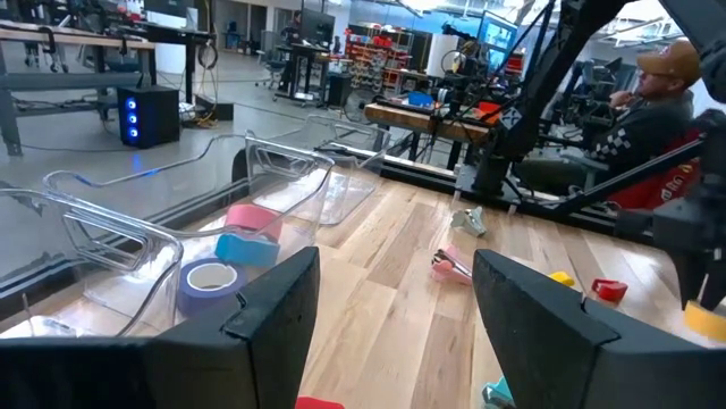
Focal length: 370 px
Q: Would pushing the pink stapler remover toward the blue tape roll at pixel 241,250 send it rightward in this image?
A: no
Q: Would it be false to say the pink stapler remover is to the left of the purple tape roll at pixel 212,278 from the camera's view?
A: yes
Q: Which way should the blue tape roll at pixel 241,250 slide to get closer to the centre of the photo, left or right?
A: right
